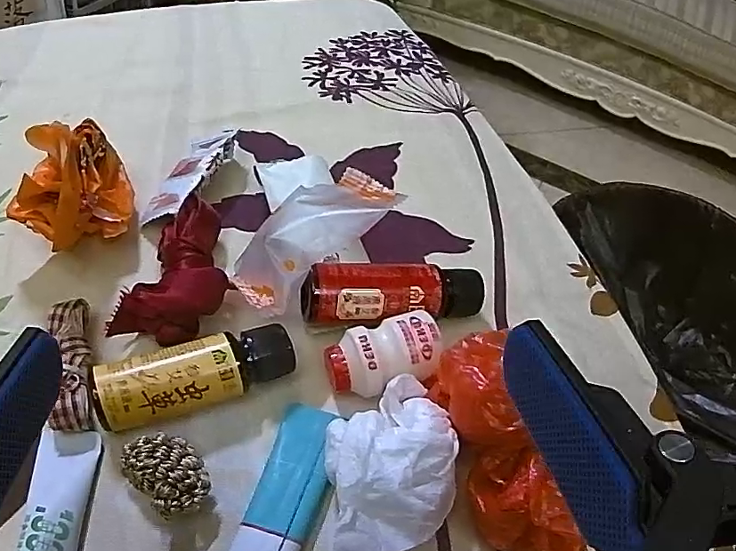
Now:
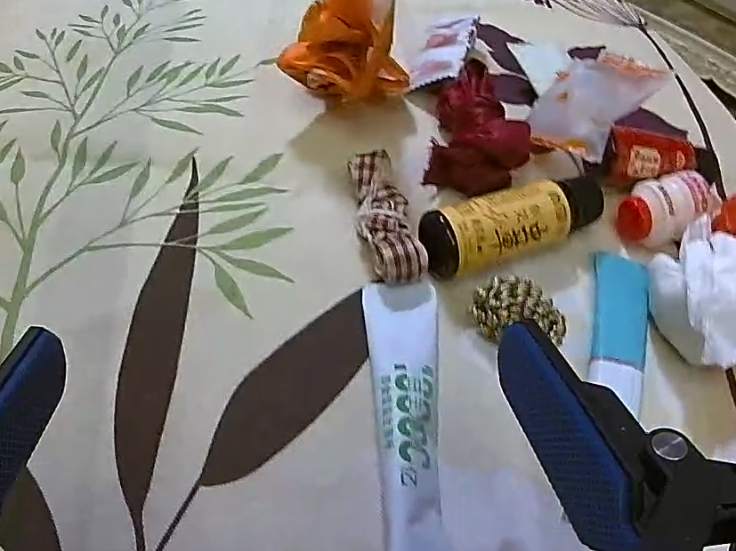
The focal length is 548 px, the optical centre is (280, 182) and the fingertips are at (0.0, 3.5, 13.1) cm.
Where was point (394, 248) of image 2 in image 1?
[56, 402]
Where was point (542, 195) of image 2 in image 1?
[205, 354]
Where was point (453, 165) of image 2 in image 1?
[137, 318]
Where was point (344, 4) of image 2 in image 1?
[49, 158]
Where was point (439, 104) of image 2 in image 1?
[161, 241]
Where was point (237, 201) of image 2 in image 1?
out of view
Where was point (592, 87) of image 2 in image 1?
[296, 227]
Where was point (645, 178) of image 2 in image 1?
[362, 321]
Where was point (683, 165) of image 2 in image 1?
[418, 301]
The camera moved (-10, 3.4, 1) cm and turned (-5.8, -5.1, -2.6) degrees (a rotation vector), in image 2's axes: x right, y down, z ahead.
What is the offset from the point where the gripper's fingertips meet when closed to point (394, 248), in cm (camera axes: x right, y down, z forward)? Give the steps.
Same point in image 1: (56, 402)
Lens distortion: too large to triangulate
Estimated depth ≈ 16.7 cm
Right of the camera ≈ 3.6 cm
Down from the camera ≈ 2.1 cm
From the fingertips = (right, down, depth) - fingertips = (3.6, 2.1, 16.7) - (0.0, 3.5, 13.1) = (3.6, -1.4, 3.6) cm
Would closing now pinch that exact spot? no
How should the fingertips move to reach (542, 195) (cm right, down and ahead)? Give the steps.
Same point in image 1: (205, 354)
Lens distortion: too large to triangulate
Estimated depth ≈ 17.0 cm
Right of the camera ≈ 8.9 cm
Down from the camera ≈ 0.4 cm
From the fingertips = (right, down, depth) - fingertips = (8.9, 0.4, 17.0) - (0.0, 3.5, 13.1) = (8.9, -3.1, 3.9) cm
Would closing now pinch that exact spot? no
